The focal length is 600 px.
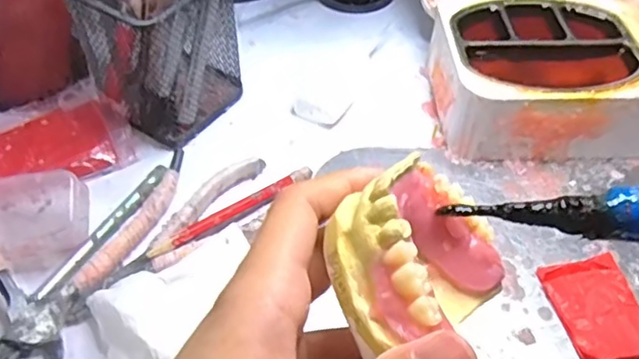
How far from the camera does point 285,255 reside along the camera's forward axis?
0.188m

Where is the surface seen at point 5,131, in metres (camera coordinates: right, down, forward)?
(-0.197, -0.030, 0.376)

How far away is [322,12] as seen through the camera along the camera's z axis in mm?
485

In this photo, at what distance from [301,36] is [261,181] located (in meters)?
0.155

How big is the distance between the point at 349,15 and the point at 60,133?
240 mm

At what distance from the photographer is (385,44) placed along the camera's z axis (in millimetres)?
454

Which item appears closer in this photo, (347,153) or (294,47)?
(347,153)

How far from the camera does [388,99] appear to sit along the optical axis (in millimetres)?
415

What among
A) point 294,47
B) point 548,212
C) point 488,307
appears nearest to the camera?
point 548,212

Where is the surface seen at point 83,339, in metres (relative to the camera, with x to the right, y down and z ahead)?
(-0.113, 0.077, 0.288)

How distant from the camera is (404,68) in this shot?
1.434 feet

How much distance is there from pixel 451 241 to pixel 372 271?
43mm

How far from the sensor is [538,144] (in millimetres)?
362

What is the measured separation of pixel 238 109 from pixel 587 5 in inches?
9.46

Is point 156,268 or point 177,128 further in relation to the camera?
point 177,128

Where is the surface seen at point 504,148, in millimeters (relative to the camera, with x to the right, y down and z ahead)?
(111, -19, 366)

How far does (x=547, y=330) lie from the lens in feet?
0.970

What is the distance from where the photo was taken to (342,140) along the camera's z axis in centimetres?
38.5

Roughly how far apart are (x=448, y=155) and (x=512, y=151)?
38 millimetres

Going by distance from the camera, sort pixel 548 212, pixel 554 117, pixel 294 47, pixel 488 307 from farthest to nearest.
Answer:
pixel 294 47
pixel 554 117
pixel 488 307
pixel 548 212

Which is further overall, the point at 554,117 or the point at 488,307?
the point at 554,117

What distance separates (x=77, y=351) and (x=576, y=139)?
298 mm

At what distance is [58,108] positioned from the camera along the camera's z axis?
1.270 feet
